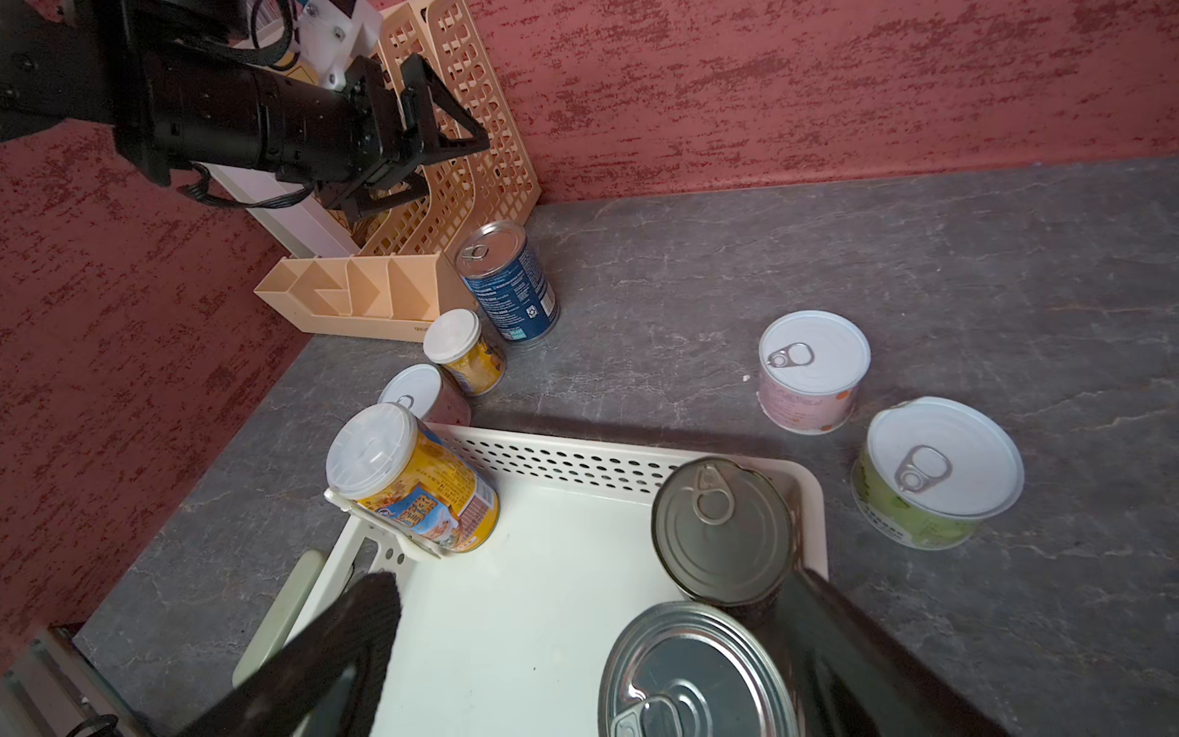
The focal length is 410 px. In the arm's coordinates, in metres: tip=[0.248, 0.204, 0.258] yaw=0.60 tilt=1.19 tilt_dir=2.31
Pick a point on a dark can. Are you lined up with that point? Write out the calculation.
Dark can: pixel (497, 265)
Going straight down, the gripper lands at: (678, 669)
Gap right in the image: about -0.139 m
Gap up in the image: about 0.326 m
Image right, in the arm's axes = (cos(yaw), sin(yaw)) = (cos(0.60), sin(0.60)) = (0.825, 0.565)
Image up, in the arm's axes = (-sin(yaw), cos(yaw)) = (-0.565, 0.825)
Move = gap right * image right + gap up * image up = -0.139 * (0.825, 0.565) + 0.326 * (-0.565, 0.825) = (-0.299, 0.190) m
New position = tip + move = (0.248, 0.204) + (-0.299, 0.190) = (-0.051, 0.394) m
Length of the move = sqrt((-0.299)^2 + 0.190^2) = 0.354 m
Lined up (within 0.02 m)? 0.354 >= 0.02, so no
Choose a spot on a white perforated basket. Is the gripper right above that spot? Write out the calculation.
White perforated basket: pixel (517, 612)
Going straight down, the gripper lands at: (678, 669)
Gap right in the image: about -0.138 m
Gap up in the image: about 0.047 m
Image right, in the arm's axes = (cos(yaw), sin(yaw)) = (cos(0.60), sin(0.60)) = (0.825, 0.565)
Image up, in the arm's axes = (-sin(yaw), cos(yaw)) = (-0.565, 0.825)
Move = gap right * image right + gap up * image up = -0.138 * (0.825, 0.565) + 0.047 * (-0.565, 0.825) = (-0.140, -0.039) m
New position = tip + move = (0.248, 0.204) + (-0.140, -0.039) = (0.108, 0.165) m
Length of the move = sqrt((-0.140)^2 + (-0.039)^2) = 0.145 m
Lined up (within 0.02 m)? 0.145 >= 0.02, so no
